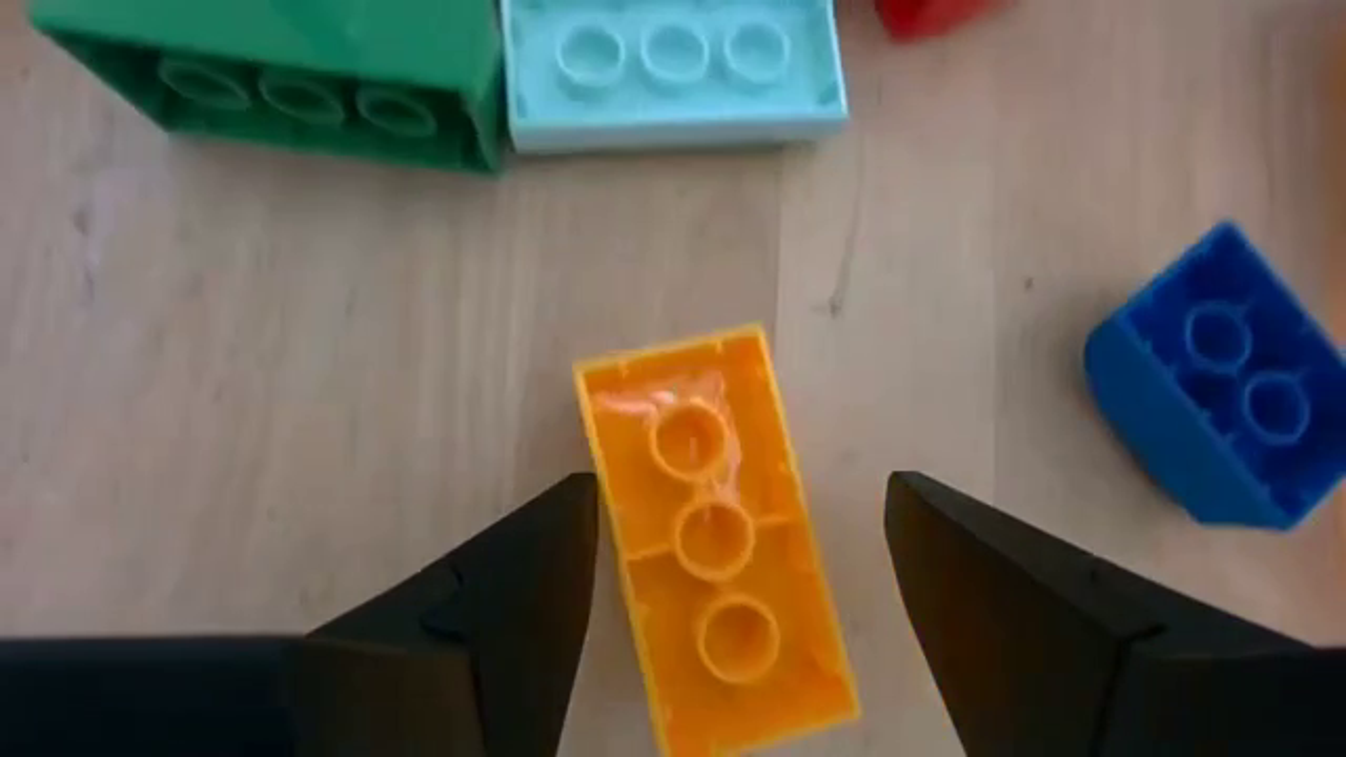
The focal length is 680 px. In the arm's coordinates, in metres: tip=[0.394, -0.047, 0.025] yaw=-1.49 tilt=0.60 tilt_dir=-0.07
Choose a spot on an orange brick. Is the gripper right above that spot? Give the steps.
Orange brick: at (718, 539)
Spot straight below the gripper: (741, 496)
Gap right in the image ≈ -0.004 m
Gap up in the image ≈ -0.007 m
Image right, in the arm's axes = (cos(yaw), sin(yaw)) = (cos(-1.49), sin(-1.49)) = (0.081, -0.997)
Image up, in the arm's axes = (-sin(yaw), cos(yaw)) = (0.997, 0.081)
Move = gap right × image right + gap up × image up = -0.004 × (0.081, -0.997) + (-0.007) × (0.997, 0.081) = (-0.007, 0.003) m
Target = tip + move = (0.394, -0.047) + (-0.007, 0.003) = (0.387, -0.044) m
Length of the move = √((-0.007)² + 0.003²) = 0.008 m
Lined up (within 0.02 m)? 0.008 < 0.02, so yes
